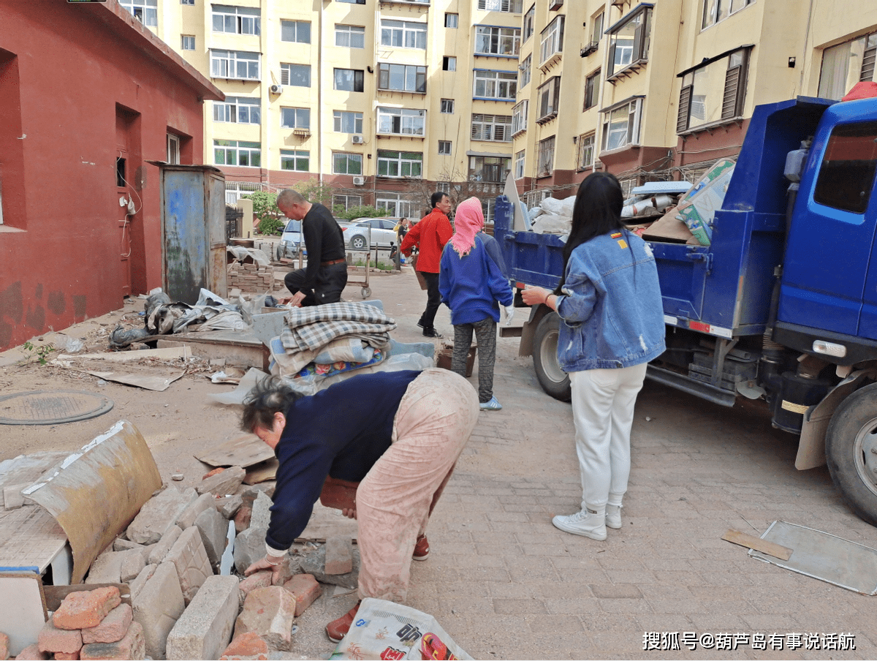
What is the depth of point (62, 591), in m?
2.40
